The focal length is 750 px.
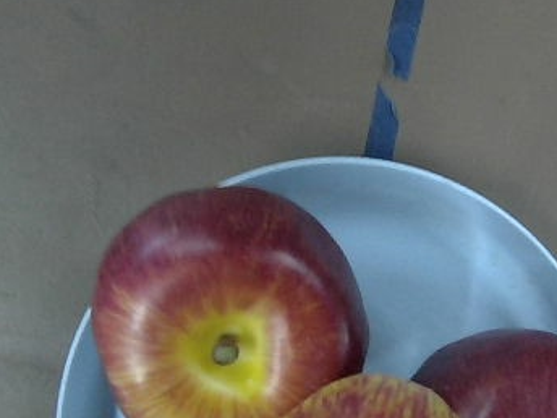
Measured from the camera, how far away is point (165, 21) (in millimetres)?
260

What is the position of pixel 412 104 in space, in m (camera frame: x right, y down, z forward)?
(0.046, -0.036, 0.255)

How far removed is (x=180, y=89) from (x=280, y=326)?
104mm

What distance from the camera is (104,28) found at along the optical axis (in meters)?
0.26

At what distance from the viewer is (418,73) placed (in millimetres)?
255

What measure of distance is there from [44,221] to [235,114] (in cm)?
7.4

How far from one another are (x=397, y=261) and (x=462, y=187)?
0.118ft

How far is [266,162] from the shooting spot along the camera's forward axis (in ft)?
0.85

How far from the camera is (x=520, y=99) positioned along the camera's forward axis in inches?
9.95

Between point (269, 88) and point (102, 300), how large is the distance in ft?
0.32

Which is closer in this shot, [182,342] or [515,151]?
[182,342]

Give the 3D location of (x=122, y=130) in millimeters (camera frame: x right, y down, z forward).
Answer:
(-52, -27, 262)

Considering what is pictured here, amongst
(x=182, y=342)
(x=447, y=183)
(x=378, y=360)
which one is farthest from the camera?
(x=378, y=360)

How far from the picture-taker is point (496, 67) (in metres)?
0.25

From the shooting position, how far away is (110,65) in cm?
26.1

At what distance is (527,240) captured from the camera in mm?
236

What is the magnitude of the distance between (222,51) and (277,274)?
100 mm

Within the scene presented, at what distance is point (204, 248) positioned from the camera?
192mm

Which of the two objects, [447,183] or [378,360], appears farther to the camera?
[378,360]

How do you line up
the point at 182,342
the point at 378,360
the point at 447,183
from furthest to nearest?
the point at 378,360 → the point at 447,183 → the point at 182,342

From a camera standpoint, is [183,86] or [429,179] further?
[183,86]

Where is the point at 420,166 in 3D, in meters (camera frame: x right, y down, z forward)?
(0.049, -0.015, 0.256)

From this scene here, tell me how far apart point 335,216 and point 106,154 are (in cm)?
8.1
